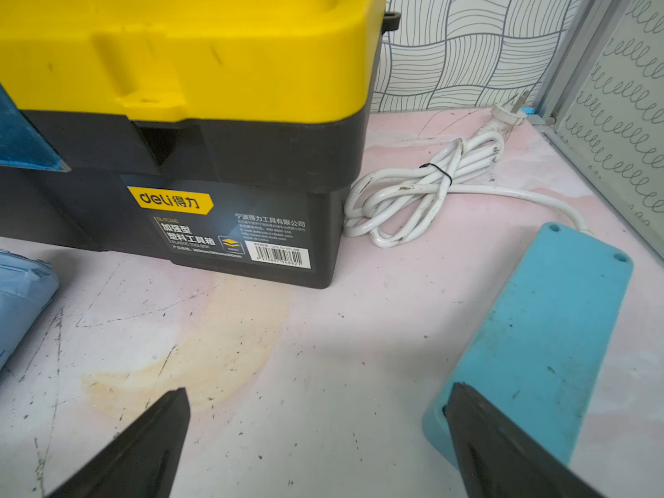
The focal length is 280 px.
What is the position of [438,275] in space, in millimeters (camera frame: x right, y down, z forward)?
(78, 18, 214)

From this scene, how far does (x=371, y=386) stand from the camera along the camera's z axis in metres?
0.168

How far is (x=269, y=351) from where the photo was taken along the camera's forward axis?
0.593ft

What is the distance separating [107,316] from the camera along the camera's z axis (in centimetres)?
19.6

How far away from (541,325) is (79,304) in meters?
0.309

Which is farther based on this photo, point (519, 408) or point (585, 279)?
point (585, 279)

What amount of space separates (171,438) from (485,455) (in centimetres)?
9.2

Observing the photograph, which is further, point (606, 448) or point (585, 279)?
point (585, 279)

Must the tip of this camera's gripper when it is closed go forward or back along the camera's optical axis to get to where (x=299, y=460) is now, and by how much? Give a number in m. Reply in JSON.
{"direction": "forward", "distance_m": 0.050}

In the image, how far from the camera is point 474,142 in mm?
256

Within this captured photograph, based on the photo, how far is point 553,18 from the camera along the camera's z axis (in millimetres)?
344

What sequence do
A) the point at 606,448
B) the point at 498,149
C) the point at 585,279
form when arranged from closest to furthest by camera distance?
the point at 606,448 → the point at 585,279 → the point at 498,149

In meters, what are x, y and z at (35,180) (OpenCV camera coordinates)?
(-0.185, -0.040, 0.161)

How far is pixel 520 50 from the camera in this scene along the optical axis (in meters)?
0.365

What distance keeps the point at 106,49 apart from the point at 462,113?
0.379 metres

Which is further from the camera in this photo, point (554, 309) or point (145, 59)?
point (554, 309)

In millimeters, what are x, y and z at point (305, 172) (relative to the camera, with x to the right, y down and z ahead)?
(-11, -29, 111)

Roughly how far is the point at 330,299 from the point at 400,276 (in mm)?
56

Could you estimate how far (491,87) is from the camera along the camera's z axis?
1.291 ft

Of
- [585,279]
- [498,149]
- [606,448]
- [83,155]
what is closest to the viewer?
[83,155]

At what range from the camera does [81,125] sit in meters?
0.113

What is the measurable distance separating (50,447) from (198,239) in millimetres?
133

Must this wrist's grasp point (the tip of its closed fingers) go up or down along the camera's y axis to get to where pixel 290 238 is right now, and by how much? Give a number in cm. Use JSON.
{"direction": "up", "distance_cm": 5.5}

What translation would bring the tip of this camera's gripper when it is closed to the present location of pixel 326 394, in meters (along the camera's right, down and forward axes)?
(0.002, 0.031, 0.069)

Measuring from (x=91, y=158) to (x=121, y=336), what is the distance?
119 millimetres

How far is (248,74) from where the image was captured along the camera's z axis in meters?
0.086

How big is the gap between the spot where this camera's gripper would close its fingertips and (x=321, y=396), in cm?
7.6
